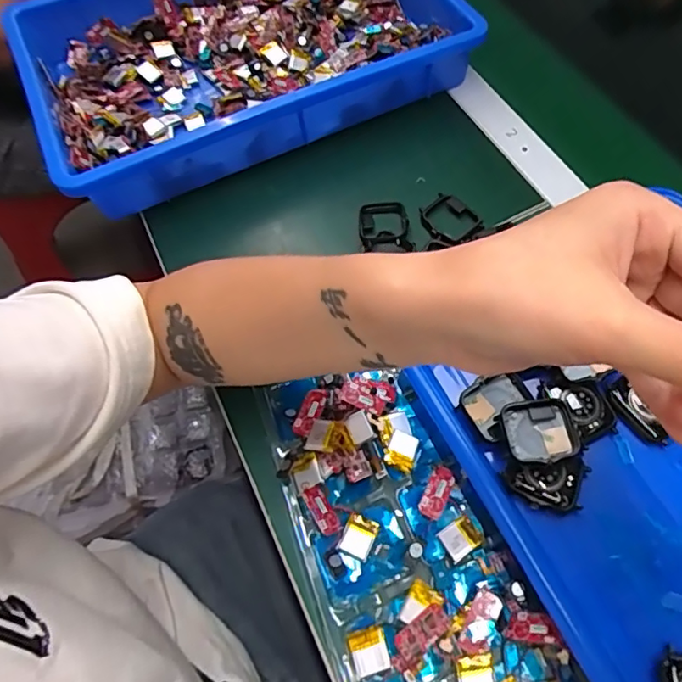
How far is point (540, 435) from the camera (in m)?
0.315
